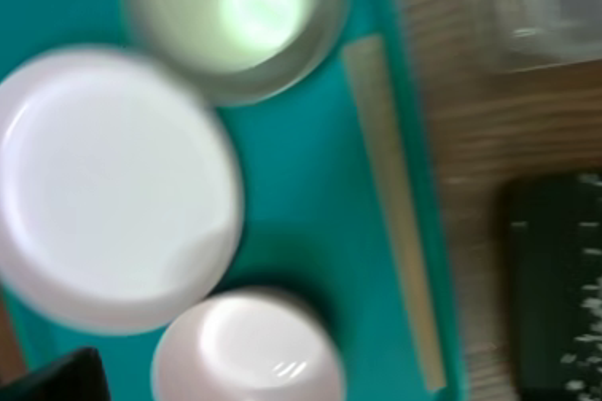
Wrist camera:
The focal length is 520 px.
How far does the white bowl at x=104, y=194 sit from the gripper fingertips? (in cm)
~30 cm

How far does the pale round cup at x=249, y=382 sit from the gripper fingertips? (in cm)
~29 cm

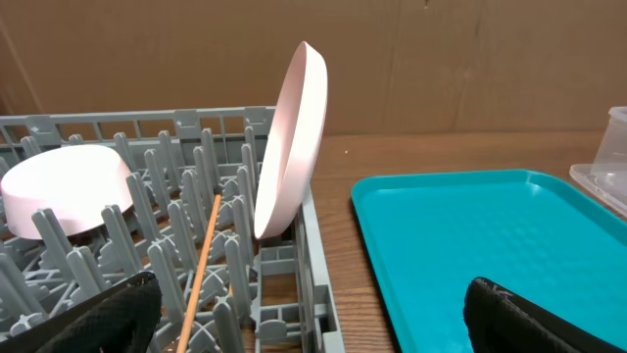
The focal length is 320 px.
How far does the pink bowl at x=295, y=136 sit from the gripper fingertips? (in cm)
~13 cm

